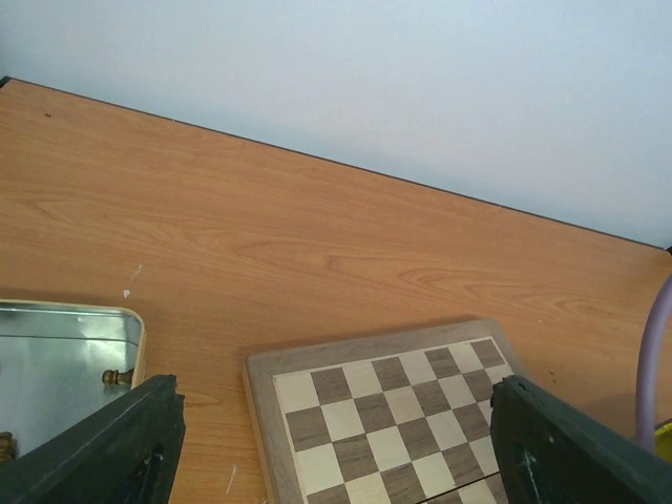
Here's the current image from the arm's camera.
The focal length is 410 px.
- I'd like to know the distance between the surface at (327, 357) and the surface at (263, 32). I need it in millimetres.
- Somewhere around 392 mm.
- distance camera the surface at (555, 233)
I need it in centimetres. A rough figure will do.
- It's roughly 68 cm from the lens.
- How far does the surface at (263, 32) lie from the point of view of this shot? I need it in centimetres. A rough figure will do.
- 50 cm from the camera.
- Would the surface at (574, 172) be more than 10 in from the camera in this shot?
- Yes
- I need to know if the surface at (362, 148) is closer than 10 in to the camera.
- No
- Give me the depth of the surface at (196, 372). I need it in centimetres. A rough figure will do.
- Somewhere near 35 cm.
